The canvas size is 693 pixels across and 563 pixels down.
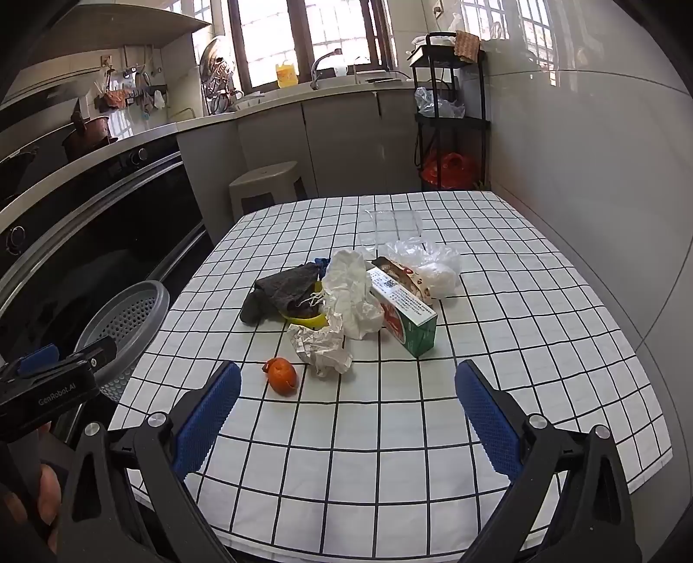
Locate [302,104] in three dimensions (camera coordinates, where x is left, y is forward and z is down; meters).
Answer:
(0.213, 1.001, -0.896)

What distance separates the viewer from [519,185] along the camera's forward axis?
2.069 feet

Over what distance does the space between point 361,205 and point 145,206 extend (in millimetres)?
634

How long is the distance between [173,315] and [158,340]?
56 millimetres

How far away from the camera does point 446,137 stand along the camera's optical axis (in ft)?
3.379

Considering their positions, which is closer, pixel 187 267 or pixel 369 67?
pixel 187 267

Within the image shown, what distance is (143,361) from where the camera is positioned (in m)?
0.300

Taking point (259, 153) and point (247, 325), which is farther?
point (259, 153)

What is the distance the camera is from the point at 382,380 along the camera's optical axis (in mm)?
247

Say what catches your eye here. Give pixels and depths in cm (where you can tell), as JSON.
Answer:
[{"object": "orange peel", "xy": [281, 376], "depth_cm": 24.3}, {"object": "white tiled wall", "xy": [585, 195]}, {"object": "dark grey rag", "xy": [281, 289], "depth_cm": 31.7}, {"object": "clear plastic bag", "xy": [432, 268]}, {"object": "green-and-red carton", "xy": [403, 316], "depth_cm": 24.7}, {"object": "yellow dish", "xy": [308, 321]}]

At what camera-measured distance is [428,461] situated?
177mm

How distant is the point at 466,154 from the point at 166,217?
1164 mm

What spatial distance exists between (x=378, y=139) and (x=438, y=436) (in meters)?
1.241

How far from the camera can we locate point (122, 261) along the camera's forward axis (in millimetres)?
520

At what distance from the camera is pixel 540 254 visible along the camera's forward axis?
36.3 cm

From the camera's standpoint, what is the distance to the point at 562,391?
191mm

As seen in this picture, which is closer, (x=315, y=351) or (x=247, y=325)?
(x=315, y=351)

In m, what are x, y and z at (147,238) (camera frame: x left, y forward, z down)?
(0.596, 0.615, -0.171)
